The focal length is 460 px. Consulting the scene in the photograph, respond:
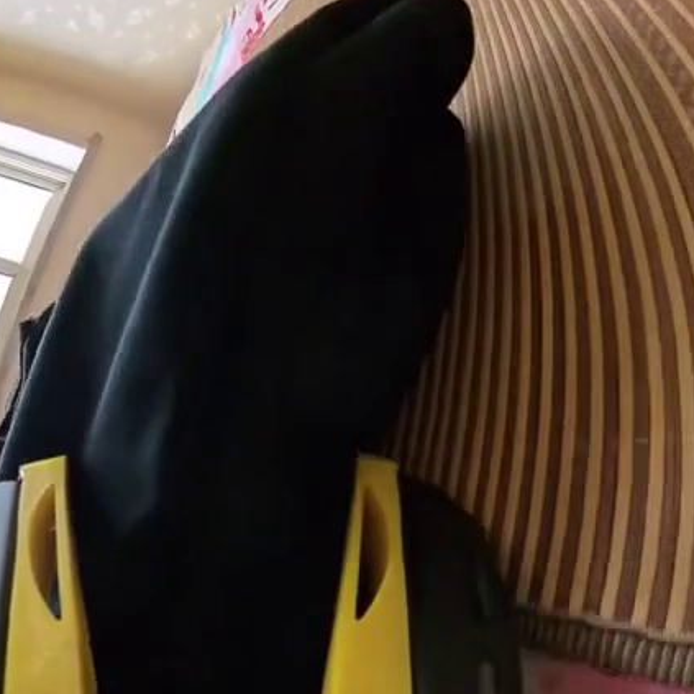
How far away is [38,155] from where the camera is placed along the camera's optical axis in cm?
156.2

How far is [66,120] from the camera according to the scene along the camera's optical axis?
1.568 metres

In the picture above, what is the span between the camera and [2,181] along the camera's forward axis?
153.0 cm

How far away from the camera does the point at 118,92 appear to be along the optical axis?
1.566 metres

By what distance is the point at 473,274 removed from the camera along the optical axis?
13.7 cm

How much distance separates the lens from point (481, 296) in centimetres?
13.1

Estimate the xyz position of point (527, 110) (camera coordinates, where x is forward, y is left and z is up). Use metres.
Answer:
(0.141, -0.061, 0.077)

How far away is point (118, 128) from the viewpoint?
1675mm

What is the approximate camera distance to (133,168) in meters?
1.692

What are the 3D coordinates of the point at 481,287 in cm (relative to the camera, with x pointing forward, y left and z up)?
(13.2, -3.8, 1.7)

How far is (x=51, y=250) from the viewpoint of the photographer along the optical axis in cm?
147.7
